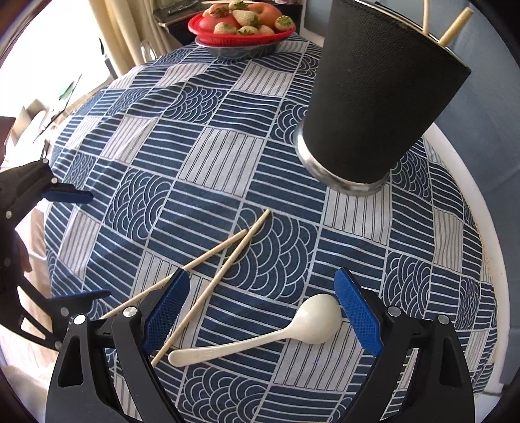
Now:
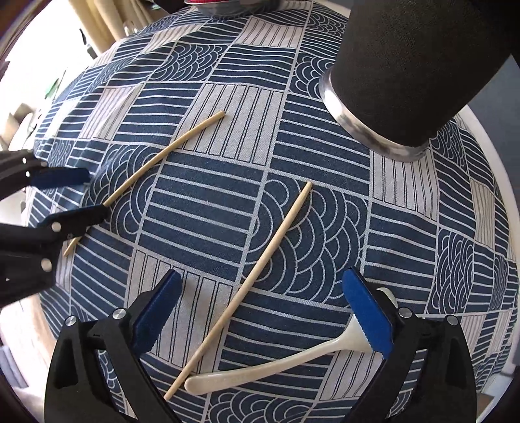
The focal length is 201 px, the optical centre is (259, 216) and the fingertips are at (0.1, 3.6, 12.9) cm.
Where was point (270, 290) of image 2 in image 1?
[237, 286]
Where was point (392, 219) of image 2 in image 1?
[339, 242]
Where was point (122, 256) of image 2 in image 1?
[134, 255]
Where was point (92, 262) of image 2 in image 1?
[107, 257]
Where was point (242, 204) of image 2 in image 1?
[223, 224]
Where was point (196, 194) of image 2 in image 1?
[192, 214]
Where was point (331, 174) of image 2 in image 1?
[290, 205]
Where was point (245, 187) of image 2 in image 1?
[226, 212]
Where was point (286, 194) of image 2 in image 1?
[254, 219]
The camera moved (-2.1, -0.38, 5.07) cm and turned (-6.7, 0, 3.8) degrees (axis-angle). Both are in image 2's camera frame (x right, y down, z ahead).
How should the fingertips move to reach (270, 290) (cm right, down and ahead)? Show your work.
Same point in image 1: (237, 286)
Lens distortion: small
Without the rotation = (237, 286) rotated by (6.7, 0, -3.8) degrees = (241, 262)
Disparity in x = 241 - 270 = -29 px
Pixels from centre = 241 - 259 = -18 px
Depth = (focal length * move right - pixels from centre * move ahead) / disparity = (201 * (-2.1) - (-18) * 5.07) / (-29) = (-422.1 - (-91.26)) / (-29) = -330.84 / (-29) = 11.4 cm
Right of the camera: about 0.7 cm
Down from the camera: about 4.4 cm
Offset = (right, down, depth) - fingertips = (0.7, 4.4, 11.4) - (0.1, 3.6, 12.9) = (0.6, 0.8, -1.5) cm
Is that point where the fingertips would close? yes
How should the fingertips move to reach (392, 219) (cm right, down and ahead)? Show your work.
Same point in image 1: (339, 242)
Lens distortion: too large to triangulate
Depth by eye: about 11.8 cm
Right of the camera: about 9.3 cm
Down from the camera: about 0.2 cm
Offset = (right, down, depth) - fingertips = (9.3, 0.2, 11.8) - (0.1, 3.6, 12.9) = (9.2, -3.4, -1.1) cm
Is that point where the fingertips would close? no
